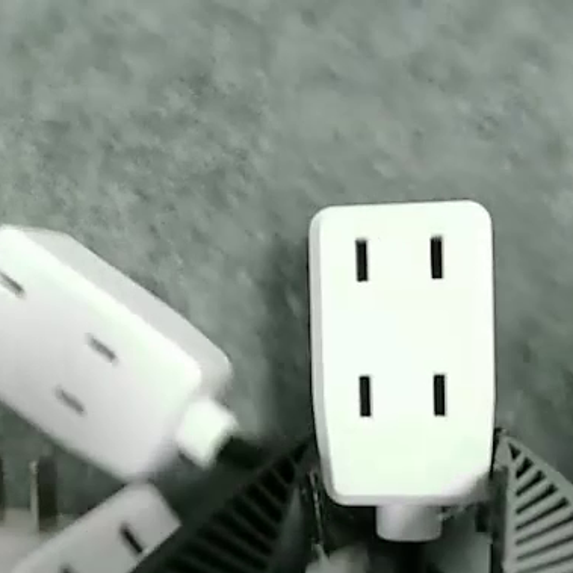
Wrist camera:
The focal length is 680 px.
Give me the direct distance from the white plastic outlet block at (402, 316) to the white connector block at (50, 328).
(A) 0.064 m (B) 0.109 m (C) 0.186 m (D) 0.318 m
A
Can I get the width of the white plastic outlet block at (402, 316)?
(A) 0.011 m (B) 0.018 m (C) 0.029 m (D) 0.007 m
C
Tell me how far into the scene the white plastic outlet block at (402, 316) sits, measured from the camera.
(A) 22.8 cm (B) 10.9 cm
B
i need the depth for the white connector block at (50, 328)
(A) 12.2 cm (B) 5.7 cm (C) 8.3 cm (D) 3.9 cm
A
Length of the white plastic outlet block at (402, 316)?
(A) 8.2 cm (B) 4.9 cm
B
